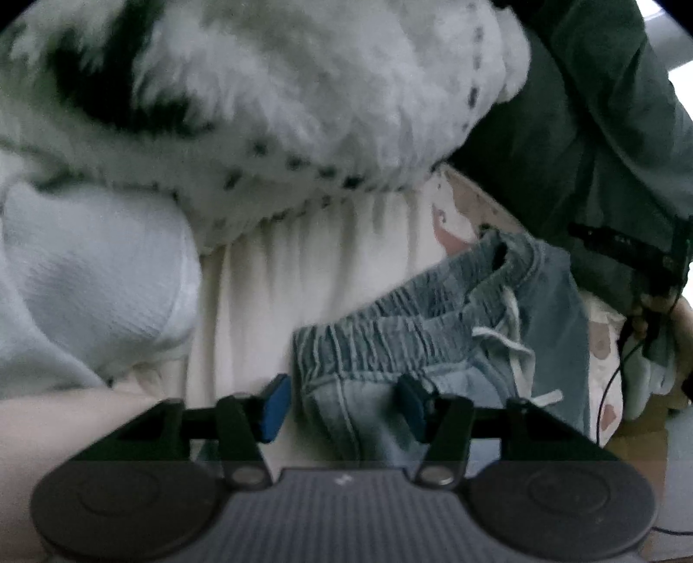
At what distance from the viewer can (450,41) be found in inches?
3.50

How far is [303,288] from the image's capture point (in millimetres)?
175

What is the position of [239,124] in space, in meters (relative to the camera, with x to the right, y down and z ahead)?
(-0.024, -0.042, 0.068)

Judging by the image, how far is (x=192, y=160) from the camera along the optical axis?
7.7 cm

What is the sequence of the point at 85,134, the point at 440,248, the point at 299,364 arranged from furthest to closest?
1. the point at 440,248
2. the point at 299,364
3. the point at 85,134

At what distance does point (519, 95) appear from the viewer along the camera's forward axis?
26.8 centimetres

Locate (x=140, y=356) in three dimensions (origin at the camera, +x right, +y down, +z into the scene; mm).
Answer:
(-60, 18, 83)

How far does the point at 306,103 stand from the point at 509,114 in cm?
33.5

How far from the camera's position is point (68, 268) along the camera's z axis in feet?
0.179

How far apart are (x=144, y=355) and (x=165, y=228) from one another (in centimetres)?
3.8

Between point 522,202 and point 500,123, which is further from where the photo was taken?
point 522,202

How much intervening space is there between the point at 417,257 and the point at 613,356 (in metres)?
0.564

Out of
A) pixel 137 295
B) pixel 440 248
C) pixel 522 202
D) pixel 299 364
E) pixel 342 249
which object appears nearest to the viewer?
pixel 137 295

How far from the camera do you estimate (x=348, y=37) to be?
2.47 inches

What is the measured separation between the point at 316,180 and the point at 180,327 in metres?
0.065

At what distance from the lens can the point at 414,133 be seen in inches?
4.20

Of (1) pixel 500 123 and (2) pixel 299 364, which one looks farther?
(1) pixel 500 123

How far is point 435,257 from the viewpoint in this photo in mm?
256

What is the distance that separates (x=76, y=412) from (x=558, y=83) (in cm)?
47.5

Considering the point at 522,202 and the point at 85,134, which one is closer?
the point at 85,134

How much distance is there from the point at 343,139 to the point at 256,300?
9.2cm

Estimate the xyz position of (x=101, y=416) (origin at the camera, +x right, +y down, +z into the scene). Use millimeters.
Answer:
(-69, 34, 70)

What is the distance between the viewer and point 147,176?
0.243 ft
